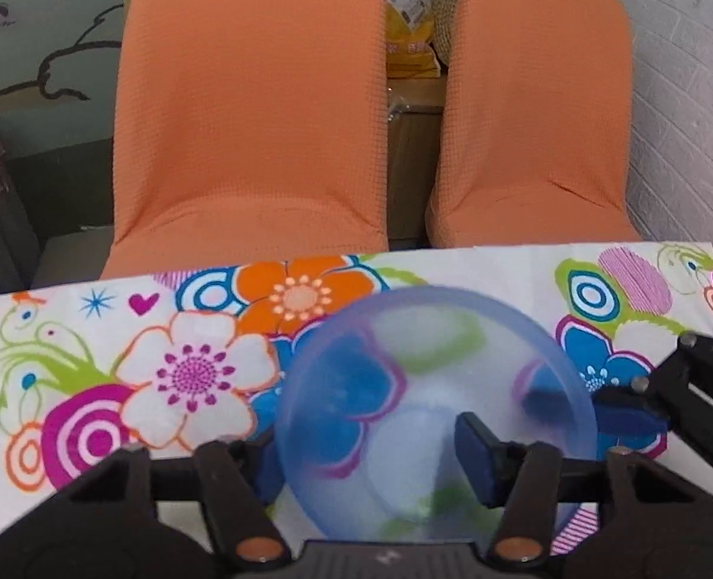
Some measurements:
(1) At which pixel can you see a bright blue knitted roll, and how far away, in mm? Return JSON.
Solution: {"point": null, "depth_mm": null}
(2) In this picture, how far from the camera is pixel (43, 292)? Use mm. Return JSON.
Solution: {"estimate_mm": 193}
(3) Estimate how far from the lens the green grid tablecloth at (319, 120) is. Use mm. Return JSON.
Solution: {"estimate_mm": null}
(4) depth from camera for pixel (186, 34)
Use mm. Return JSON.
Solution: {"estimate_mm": 459}
